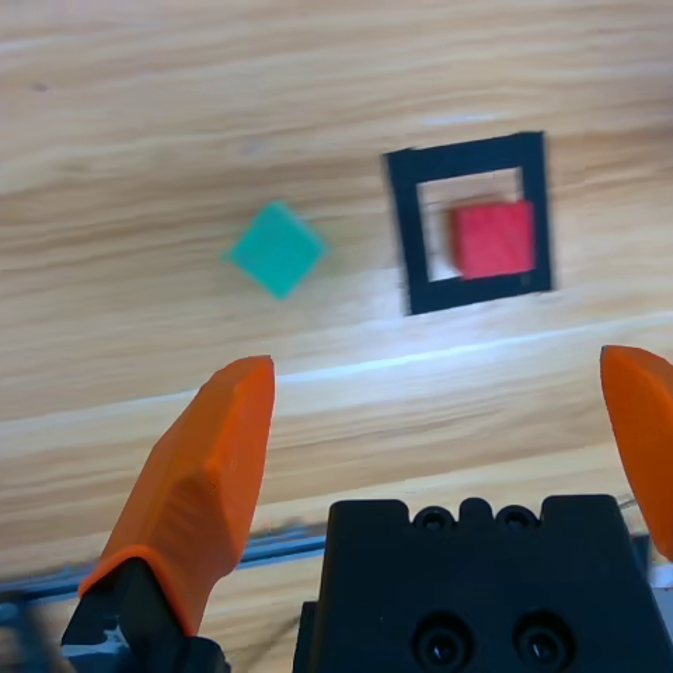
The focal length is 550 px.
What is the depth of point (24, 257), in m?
0.332
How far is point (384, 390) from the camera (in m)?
0.376
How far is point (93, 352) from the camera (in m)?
0.350
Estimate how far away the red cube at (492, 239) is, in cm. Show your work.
Physical size ~ 4.6 cm
Opposite edges: (455, 242), (533, 237)
Apparent size = sqrt((533 - 455)**2 + (242 - 237)**2) = 78 px
Distance from the camera = focal length * physical size / apparent size = 550 * 4.6 / 78 = 32.4 cm
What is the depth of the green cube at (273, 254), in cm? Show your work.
Physical size ~ 4.1 cm
Opposite edges: (254, 278), (301, 220)
Apparent size = sqrt((301 - 254)**2 + (278 - 220)**2) = 75 px
Distance from the camera = focal length * physical size / apparent size = 550 * 4.1 / 75 = 30.1 cm
